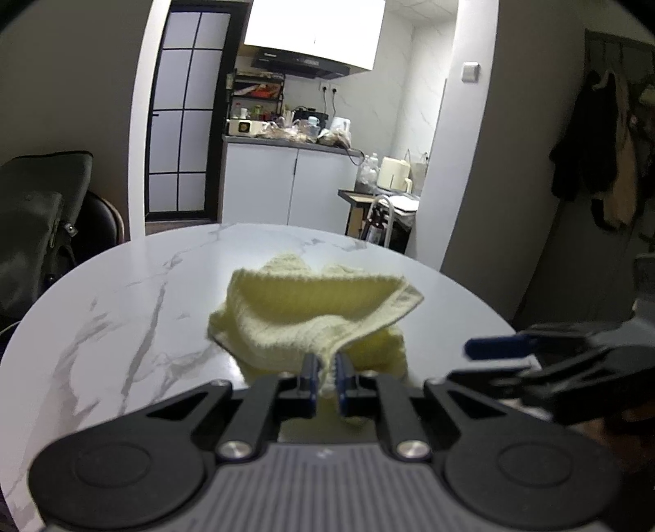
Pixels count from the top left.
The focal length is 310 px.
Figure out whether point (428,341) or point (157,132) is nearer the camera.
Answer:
point (428,341)
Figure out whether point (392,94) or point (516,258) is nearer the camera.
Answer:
point (516,258)
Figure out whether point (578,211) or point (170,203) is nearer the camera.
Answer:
point (578,211)
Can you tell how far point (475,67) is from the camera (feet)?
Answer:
around 2.8 feet
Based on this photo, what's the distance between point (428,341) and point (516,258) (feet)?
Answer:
around 4.7 feet
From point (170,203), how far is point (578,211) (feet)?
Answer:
around 9.6 feet
